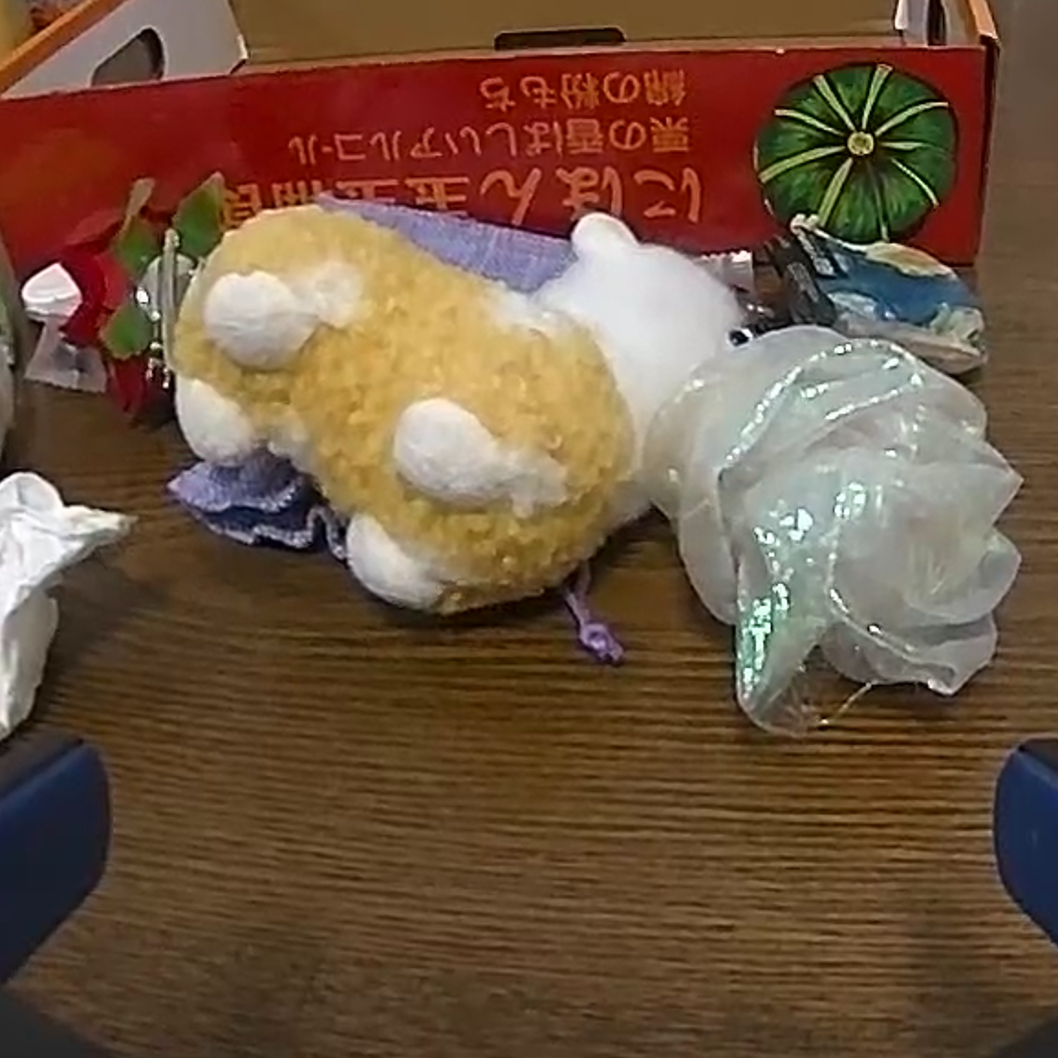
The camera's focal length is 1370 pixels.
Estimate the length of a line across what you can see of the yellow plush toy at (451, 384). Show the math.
Actual size ~ 10.0 cm
Edge pixels: (211, 256), (637, 483)
Size in the image = sqrt((637 - 211)**2 + (483 - 256)**2) = 483 px
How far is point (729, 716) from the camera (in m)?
0.264
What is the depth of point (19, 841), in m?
0.108
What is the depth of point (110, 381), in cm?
35.9
